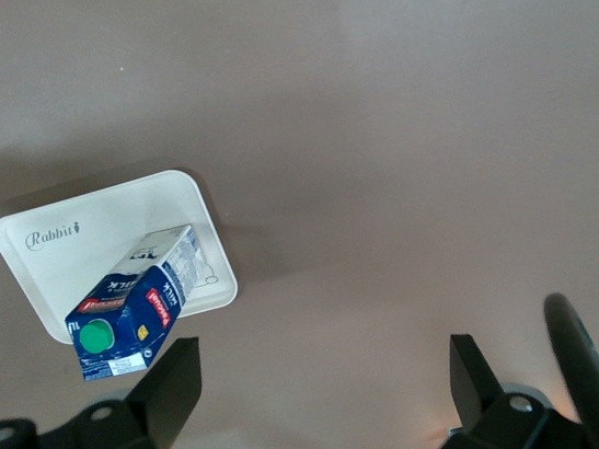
Suppose two grippers wait at opposite side edges of the image. Which one, right or left, has the longer reach to the carton at column 121, row 325?
right
Is it a mistake to try to cover the carton at column 121, row 325 with a cloth cut exactly to the outline of the green cap at column 95, row 334?
yes
